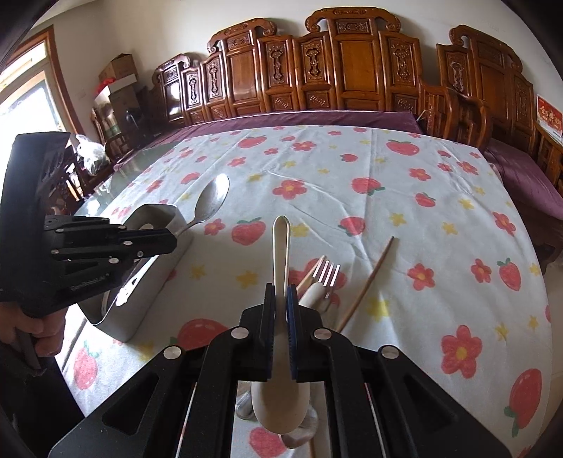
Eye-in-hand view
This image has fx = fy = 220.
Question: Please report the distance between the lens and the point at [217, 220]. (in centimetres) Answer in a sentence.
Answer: The camera depth at the point at [217, 220] is 33.2 centimeters.

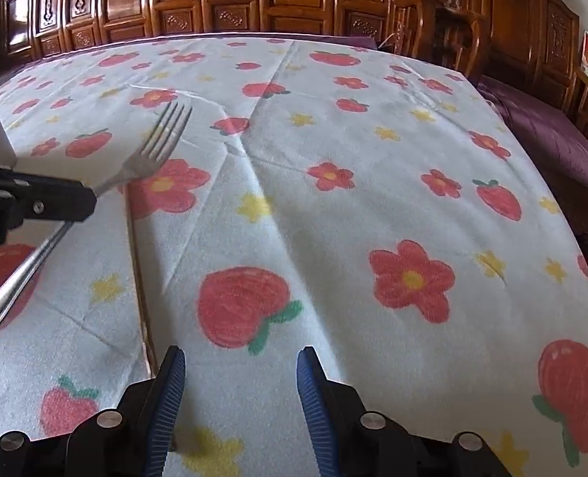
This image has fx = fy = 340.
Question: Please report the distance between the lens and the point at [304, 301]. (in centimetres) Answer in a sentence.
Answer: The camera depth at the point at [304, 301] is 16.9 centimeters.

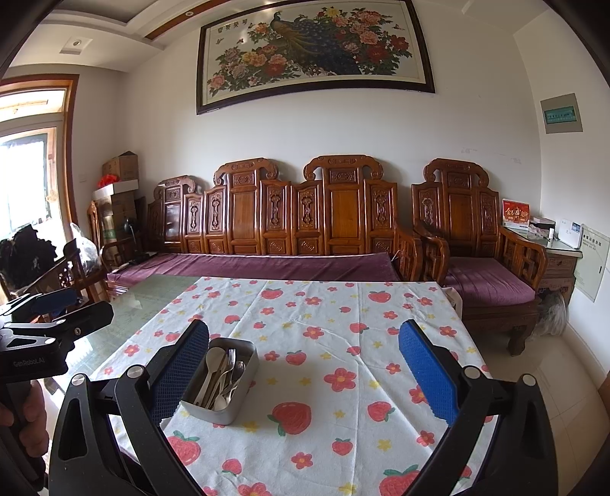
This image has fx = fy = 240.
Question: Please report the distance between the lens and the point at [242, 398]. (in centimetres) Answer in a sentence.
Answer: The camera depth at the point at [242, 398] is 40.0 centimeters.

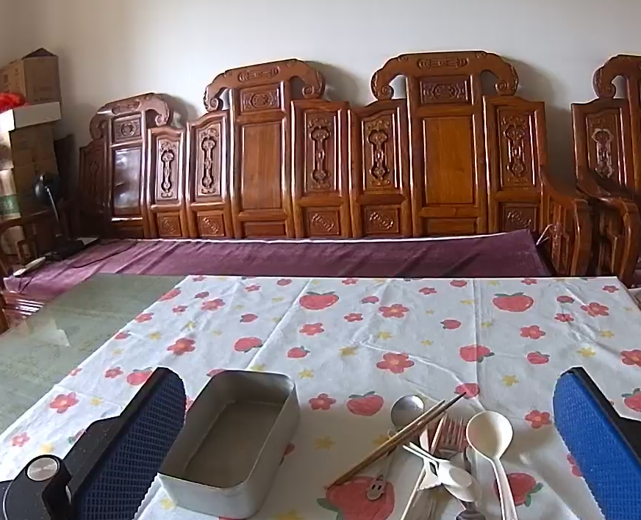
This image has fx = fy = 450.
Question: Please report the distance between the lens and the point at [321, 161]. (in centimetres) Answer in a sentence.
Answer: The camera depth at the point at [321, 161] is 163.7 centimeters.

